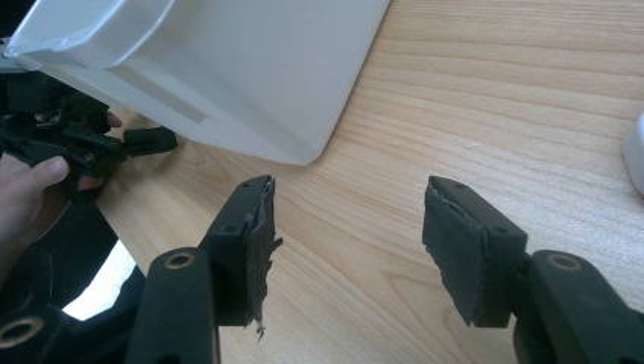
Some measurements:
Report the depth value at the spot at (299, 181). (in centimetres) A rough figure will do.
21 cm

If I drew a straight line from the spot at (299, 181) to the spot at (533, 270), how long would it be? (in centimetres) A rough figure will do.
16 cm

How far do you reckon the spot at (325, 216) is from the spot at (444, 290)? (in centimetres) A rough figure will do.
7 cm

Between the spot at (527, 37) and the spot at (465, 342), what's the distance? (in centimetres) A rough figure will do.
15 cm

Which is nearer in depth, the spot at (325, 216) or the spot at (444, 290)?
the spot at (444, 290)

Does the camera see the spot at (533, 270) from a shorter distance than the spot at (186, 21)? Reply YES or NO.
YES

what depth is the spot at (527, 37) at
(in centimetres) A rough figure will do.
16 cm

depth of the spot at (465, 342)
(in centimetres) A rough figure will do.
13 cm

